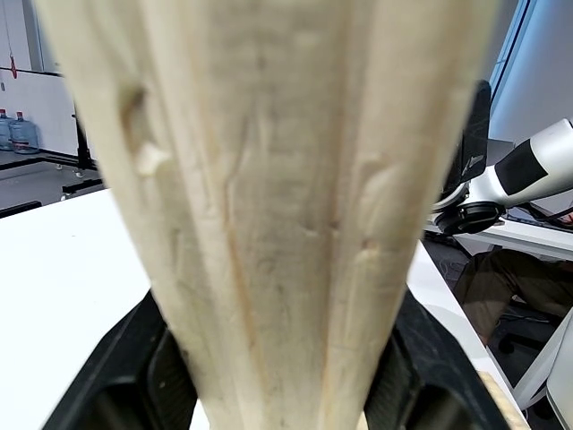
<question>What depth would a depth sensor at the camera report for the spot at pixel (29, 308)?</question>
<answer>0.249 meters</answer>
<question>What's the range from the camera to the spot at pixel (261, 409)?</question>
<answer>0.067 meters</answer>
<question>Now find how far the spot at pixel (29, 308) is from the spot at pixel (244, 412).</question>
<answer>0.290 meters</answer>
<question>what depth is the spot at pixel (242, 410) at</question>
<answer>0.068 meters</answer>
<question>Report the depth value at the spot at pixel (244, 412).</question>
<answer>0.069 meters</answer>
